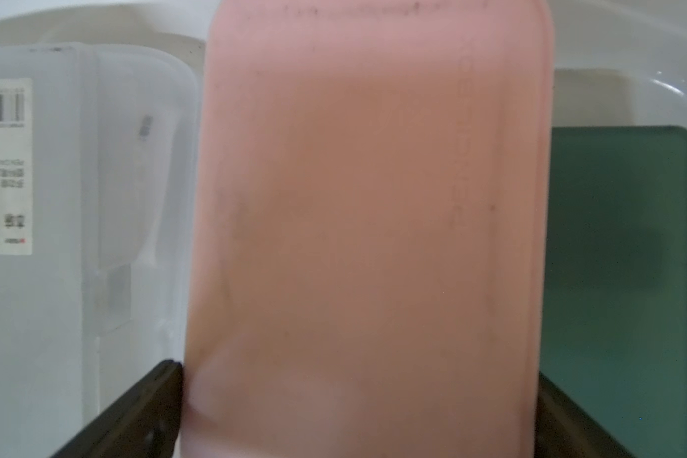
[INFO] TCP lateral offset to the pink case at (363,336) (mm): right: 6
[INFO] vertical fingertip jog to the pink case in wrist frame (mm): up: 19
